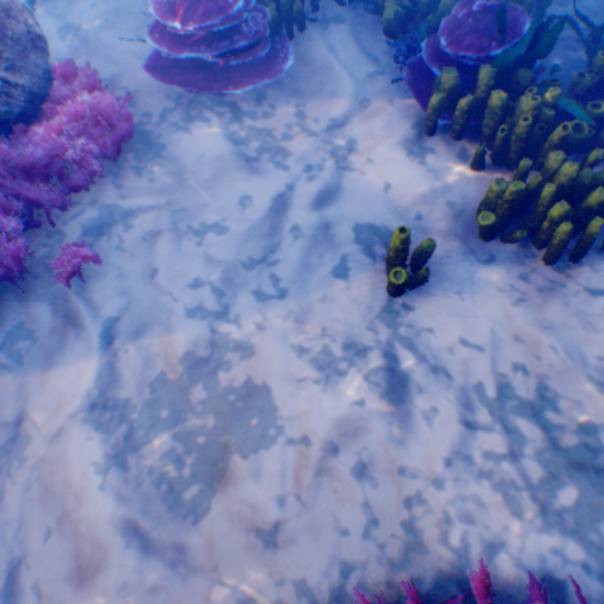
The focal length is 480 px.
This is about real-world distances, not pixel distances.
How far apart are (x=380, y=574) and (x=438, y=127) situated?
13.7 ft

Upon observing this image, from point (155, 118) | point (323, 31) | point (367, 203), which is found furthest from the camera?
point (323, 31)

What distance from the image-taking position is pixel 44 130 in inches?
185

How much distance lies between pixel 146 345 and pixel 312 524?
1.95 m

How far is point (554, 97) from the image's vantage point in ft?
14.1

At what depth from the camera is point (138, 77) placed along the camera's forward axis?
5983 mm

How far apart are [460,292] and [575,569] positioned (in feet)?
6.83

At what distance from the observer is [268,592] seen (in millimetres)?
3159

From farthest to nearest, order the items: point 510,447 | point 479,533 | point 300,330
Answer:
point 300,330
point 510,447
point 479,533

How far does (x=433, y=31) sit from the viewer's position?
5.64 meters

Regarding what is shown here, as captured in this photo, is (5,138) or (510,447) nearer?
(510,447)

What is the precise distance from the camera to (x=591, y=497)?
3.02m

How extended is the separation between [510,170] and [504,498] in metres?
3.09

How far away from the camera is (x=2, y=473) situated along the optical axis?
393 cm

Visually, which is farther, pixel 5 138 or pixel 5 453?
pixel 5 138

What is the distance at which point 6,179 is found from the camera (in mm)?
4773

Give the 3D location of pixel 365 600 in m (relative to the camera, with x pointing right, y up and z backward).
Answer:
(0.38, -1.72, -2.80)

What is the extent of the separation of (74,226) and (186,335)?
1768 millimetres

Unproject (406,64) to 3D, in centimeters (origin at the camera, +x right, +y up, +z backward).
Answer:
(118, 266, -530)

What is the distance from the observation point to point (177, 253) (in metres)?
4.54

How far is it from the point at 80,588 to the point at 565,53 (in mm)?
6951

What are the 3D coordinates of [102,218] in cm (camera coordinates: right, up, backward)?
(-192, 81, -488)
